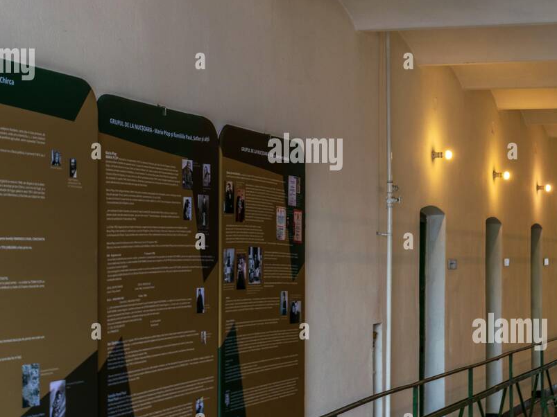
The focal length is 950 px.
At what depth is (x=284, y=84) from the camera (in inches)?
203

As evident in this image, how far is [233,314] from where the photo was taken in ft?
14.7

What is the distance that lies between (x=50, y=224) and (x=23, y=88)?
45 centimetres

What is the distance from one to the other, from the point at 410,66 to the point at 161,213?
381 cm

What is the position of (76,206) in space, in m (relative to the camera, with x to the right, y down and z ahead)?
(-0.69, -0.01, 3.28)

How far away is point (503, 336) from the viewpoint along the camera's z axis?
10.3m

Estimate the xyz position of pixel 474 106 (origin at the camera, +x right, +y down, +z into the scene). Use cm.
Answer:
(190, -99, 916)

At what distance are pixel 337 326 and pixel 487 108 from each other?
4564 millimetres

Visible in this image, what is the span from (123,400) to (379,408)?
3159 mm

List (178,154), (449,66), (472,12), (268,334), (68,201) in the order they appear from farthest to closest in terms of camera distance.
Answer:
(449,66) > (472,12) > (268,334) > (178,154) > (68,201)

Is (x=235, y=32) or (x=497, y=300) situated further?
(x=497, y=300)

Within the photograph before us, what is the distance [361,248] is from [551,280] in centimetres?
727

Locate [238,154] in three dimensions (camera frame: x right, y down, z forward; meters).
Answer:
(-0.19, -0.26, 4.53)

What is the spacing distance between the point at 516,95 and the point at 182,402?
6938 mm

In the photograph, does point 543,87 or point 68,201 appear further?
point 543,87

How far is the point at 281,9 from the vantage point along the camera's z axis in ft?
16.8

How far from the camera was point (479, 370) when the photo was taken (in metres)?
9.40

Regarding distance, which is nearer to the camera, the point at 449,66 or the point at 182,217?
the point at 182,217

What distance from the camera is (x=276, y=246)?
4.95m

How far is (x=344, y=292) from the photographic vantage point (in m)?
5.92

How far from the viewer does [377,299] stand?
6.50 meters

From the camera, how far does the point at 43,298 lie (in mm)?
3113

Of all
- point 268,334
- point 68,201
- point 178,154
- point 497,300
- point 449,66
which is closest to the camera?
point 68,201
